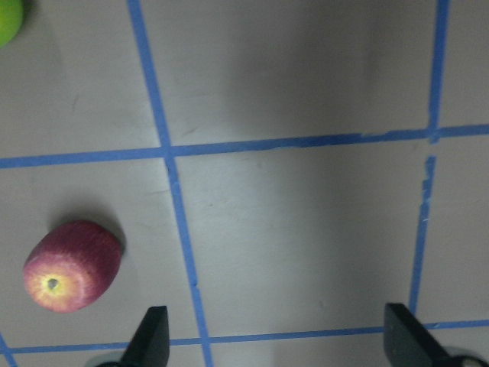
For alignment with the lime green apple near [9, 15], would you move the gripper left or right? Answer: Hmm, left.
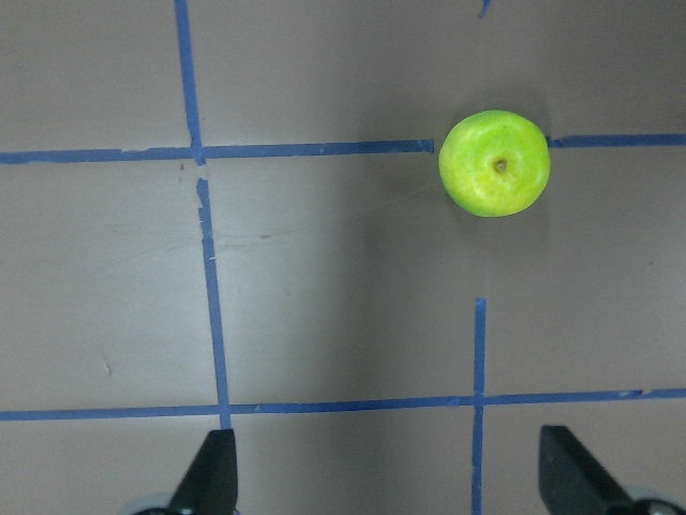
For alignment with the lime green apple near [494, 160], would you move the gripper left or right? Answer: Hmm, right.
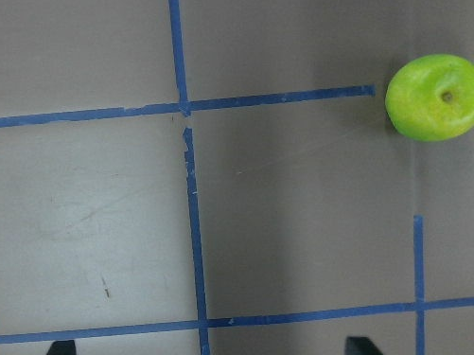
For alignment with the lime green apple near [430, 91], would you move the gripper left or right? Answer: Hmm, right.
